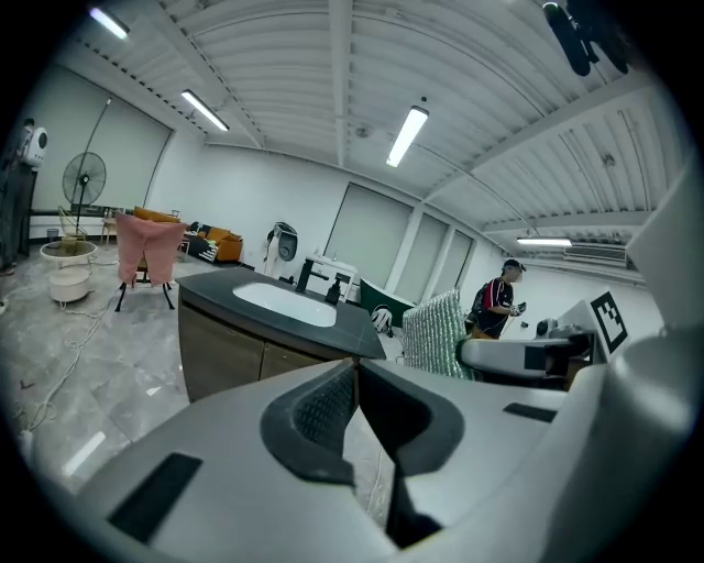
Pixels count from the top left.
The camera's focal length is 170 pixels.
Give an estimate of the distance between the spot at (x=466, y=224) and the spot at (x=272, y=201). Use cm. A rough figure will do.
447
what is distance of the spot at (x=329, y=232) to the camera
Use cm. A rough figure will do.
336
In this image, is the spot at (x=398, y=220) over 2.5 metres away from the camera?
Yes.
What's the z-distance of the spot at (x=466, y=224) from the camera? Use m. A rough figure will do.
3.46
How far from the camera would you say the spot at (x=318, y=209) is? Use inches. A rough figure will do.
128
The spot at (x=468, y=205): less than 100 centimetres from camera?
No.
